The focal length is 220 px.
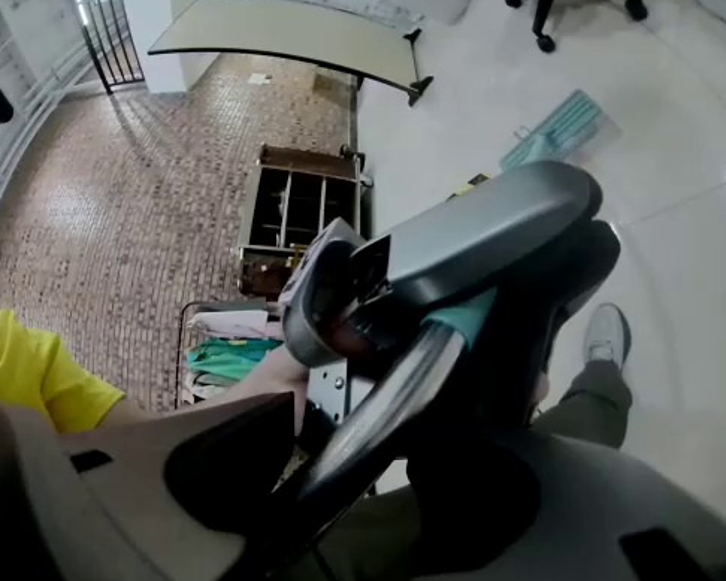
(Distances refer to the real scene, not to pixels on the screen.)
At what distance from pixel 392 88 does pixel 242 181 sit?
1758 mm

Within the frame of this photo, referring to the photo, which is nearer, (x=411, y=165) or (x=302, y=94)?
(x=411, y=165)

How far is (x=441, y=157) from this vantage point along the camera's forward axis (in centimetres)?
110.2

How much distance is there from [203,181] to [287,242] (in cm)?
118.7

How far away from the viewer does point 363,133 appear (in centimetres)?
242.9

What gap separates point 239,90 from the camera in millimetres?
2259

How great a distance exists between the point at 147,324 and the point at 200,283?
24.98 inches

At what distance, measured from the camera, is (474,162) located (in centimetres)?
88.2

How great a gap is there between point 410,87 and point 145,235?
2.60 m

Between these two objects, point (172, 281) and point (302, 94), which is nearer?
point (172, 281)

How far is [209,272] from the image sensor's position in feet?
5.89

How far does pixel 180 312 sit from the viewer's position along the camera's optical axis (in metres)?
1.63

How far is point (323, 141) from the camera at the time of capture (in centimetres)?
252.7

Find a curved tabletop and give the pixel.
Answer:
(278, 48)

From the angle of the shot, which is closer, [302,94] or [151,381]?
[151,381]

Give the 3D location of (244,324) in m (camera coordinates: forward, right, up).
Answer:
(1.536, -0.879, -0.257)

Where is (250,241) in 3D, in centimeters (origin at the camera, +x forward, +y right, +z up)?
(157.2, -85.4, 37.6)

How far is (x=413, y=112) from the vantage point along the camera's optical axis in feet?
4.50
